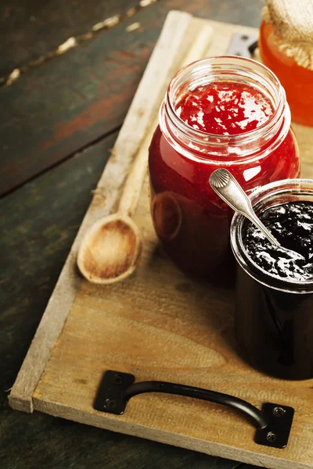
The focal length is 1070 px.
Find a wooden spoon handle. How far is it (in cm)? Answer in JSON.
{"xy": [150, 93], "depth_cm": 75.9}
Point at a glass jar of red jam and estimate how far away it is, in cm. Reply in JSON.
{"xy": [210, 142], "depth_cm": 57.2}
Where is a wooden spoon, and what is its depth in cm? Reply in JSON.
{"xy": [120, 227], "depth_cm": 67.3}
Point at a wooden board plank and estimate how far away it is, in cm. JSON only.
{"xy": [107, 193], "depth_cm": 70.4}
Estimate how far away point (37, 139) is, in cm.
77.1
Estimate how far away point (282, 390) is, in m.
0.61
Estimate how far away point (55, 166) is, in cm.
75.5
